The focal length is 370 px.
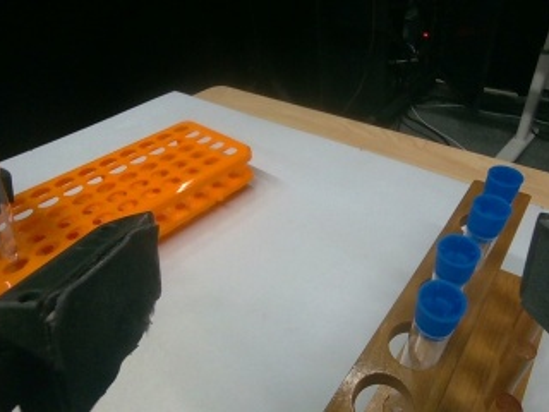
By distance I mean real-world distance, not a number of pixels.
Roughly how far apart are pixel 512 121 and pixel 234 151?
1.79m

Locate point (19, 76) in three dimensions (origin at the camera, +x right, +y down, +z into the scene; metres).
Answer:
(-0.630, -0.322, 0.966)

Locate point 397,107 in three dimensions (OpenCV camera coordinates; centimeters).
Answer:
(59.8, -48.0, 177.2)

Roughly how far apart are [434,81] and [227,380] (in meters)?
2.16

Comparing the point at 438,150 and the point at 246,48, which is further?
the point at 246,48

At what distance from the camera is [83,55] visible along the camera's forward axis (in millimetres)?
1085

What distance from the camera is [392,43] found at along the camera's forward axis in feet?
5.24

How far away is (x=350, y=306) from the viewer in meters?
0.28

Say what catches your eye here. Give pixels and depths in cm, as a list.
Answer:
- orange rack (108, 194): 34.9 cm

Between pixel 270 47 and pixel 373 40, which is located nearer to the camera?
pixel 373 40

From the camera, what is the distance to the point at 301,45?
156.3 centimetres

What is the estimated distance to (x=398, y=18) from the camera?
173.5 cm

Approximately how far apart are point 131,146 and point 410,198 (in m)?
0.30

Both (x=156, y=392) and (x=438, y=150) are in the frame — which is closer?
(x=156, y=392)

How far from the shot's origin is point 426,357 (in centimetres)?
14.2

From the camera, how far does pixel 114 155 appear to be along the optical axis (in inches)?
16.06

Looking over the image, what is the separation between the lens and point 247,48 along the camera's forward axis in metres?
1.66

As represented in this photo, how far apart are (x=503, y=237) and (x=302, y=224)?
0.19 meters
